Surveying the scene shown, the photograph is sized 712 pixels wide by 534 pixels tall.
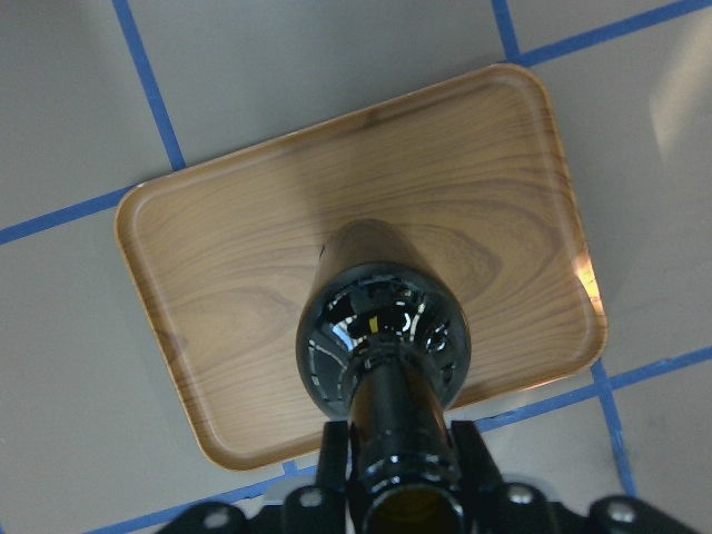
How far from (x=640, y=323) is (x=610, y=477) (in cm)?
12.3

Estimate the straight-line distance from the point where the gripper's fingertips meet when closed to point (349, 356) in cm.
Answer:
4.0

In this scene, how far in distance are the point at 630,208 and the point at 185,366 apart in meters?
0.340

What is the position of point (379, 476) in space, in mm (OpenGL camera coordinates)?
(4, -50, -122)

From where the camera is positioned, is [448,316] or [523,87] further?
[523,87]

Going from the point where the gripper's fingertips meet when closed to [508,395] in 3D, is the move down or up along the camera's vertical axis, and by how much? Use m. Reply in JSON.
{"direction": "down", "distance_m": 0.038}

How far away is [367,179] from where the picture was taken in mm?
358

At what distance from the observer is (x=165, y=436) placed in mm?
391

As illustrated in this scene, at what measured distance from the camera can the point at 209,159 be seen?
360 mm

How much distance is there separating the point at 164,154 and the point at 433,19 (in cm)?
20.6

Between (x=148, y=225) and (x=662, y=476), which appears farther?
(x=662, y=476)

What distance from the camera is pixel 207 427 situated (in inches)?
15.20

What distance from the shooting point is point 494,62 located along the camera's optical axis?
1.146 feet

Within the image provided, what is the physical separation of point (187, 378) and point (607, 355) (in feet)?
1.020

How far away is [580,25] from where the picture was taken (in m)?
0.346

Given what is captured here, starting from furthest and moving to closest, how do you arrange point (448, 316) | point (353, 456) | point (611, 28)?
point (611, 28)
point (448, 316)
point (353, 456)

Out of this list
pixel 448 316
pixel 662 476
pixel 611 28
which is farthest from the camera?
pixel 662 476

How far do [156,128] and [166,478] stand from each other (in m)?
0.263

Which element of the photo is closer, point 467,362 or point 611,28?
point 467,362

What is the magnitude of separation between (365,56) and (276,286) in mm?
171

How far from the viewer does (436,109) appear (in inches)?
13.81

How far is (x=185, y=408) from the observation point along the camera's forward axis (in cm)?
37.7

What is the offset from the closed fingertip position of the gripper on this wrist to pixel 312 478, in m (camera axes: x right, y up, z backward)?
(-0.050, -0.106, -0.236)

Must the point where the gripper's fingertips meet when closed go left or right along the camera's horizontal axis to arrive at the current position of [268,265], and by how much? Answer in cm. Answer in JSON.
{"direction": "left", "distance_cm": 7.8}

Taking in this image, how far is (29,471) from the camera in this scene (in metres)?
0.397

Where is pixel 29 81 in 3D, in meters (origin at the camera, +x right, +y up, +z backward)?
(-0.229, 0.127, -0.354)

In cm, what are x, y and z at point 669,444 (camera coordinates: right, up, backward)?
(23.4, -13.6, -39.0)
